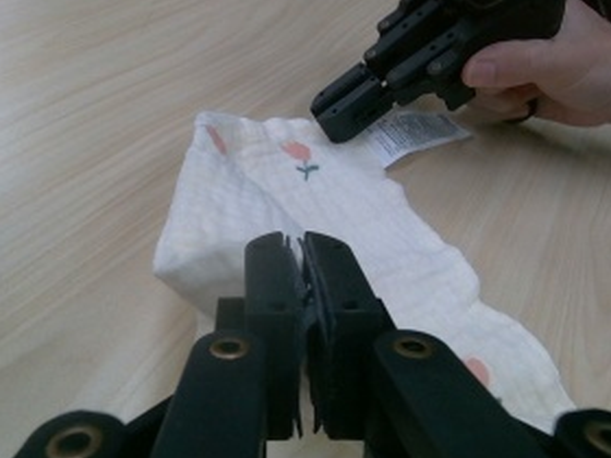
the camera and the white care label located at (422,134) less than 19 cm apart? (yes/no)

No

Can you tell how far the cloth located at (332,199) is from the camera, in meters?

0.254 m

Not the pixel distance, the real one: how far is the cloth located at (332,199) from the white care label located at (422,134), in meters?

0.101 m

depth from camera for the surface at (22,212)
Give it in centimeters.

20.1 cm

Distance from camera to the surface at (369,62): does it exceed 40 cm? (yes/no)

No

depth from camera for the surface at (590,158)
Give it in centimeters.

35.5 cm

